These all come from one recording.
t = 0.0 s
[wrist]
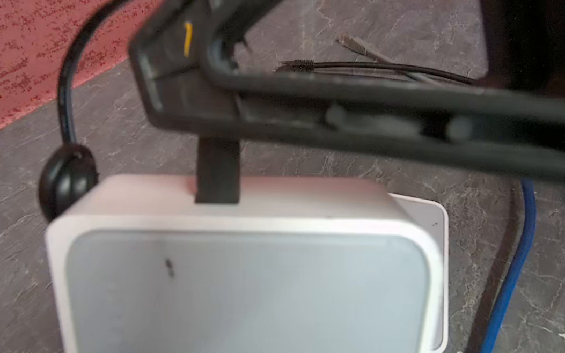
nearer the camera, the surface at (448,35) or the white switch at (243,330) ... the white switch at (243,330)
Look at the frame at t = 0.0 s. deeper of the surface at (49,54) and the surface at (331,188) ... the surface at (49,54)
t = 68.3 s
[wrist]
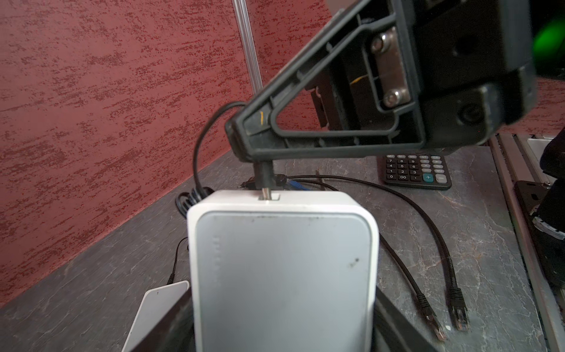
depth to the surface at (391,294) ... 26.0 centimetres
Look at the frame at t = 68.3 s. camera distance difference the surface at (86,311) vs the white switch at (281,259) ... 24.9 centimetres
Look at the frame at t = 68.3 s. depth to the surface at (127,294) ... 33.0 centimetres
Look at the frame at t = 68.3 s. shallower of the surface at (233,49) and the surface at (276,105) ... the surface at (276,105)
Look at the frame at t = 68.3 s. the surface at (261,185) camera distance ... 7.9 centimetres
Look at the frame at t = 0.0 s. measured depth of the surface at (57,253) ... 5.6 centimetres
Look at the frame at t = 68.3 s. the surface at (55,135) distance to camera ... 39.1 centimetres
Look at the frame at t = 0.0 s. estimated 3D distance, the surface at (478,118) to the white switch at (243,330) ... 4.6 centimetres
